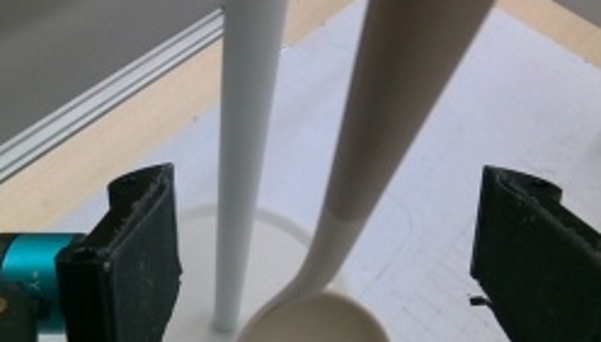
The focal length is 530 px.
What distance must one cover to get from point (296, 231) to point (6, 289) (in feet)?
1.272

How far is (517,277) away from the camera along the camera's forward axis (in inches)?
3.60

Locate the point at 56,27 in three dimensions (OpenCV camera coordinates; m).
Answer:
(-0.668, -0.392, 1.412)

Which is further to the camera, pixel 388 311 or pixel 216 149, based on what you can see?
pixel 216 149

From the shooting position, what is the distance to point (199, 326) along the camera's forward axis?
1.292 ft

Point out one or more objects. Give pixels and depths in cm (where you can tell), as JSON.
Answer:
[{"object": "spoon", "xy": [369, 202]}, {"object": "pole", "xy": [253, 93], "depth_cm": 17.8}]

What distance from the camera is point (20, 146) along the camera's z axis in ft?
3.926

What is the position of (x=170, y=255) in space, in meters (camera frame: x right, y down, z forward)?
(-0.024, 0.015, 0.094)

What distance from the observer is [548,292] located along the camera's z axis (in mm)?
82

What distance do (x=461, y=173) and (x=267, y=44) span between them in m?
0.404

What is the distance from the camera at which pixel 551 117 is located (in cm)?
58.6

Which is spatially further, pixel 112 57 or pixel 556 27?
pixel 112 57

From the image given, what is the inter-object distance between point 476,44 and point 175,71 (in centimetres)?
35.1

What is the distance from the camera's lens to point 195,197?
1.524ft

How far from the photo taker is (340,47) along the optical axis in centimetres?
59.8

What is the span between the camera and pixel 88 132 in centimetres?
50.5

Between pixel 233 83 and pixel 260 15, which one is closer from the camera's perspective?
pixel 260 15

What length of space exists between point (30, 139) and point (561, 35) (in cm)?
110.7
